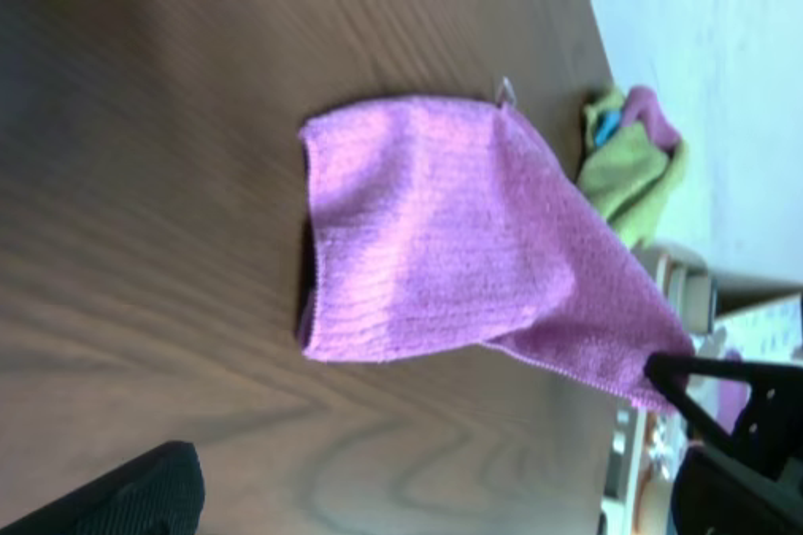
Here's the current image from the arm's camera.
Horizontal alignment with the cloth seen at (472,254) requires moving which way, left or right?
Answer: Right
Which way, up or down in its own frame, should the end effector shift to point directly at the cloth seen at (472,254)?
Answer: Down
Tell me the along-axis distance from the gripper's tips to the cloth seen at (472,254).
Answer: 9 inches
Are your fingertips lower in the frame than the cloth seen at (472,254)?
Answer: Yes
